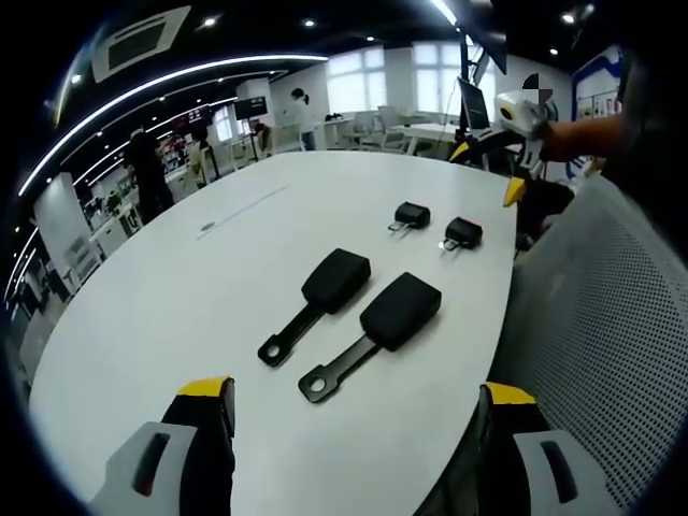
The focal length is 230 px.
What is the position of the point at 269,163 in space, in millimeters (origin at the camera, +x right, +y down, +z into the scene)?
(-356, -463, 837)

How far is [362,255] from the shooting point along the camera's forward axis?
0.317 meters

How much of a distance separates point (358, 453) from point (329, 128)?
4429mm

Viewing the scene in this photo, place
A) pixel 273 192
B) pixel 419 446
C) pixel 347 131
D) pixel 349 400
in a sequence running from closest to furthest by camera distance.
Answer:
pixel 419 446, pixel 349 400, pixel 273 192, pixel 347 131

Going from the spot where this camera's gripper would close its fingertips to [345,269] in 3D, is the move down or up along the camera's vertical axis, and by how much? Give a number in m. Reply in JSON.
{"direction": "up", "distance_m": 0.064}

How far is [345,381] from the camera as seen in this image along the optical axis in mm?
188

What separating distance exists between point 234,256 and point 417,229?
0.305 metres

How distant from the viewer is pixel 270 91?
3.945 meters

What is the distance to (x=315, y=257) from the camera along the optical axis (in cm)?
32.2

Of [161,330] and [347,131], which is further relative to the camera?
[347,131]

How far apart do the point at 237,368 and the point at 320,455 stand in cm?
12.2

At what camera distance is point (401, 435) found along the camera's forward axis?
146 millimetres

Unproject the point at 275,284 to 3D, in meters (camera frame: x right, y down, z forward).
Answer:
(-0.102, 0.013, 0.288)

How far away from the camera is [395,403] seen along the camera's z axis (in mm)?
168

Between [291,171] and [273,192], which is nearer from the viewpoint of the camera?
[273,192]

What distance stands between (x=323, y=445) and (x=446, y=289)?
0.212 m

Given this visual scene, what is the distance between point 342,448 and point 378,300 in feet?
0.459

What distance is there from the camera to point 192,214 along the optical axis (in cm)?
53.0

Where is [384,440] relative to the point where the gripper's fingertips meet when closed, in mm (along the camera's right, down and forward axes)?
(20, 73, 30)

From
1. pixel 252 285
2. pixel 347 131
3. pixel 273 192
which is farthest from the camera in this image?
pixel 347 131

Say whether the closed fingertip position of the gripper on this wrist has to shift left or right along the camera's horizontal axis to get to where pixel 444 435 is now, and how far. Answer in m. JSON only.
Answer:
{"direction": "right", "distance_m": 0.069}

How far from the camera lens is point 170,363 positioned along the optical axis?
0.198m

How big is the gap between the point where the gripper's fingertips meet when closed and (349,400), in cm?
7.7

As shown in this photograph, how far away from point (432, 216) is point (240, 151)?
3922 millimetres

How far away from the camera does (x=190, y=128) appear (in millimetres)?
2993

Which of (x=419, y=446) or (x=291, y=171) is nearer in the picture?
(x=419, y=446)

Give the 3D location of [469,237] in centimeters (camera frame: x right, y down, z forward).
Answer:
(16.9, -5.4, 30.2)
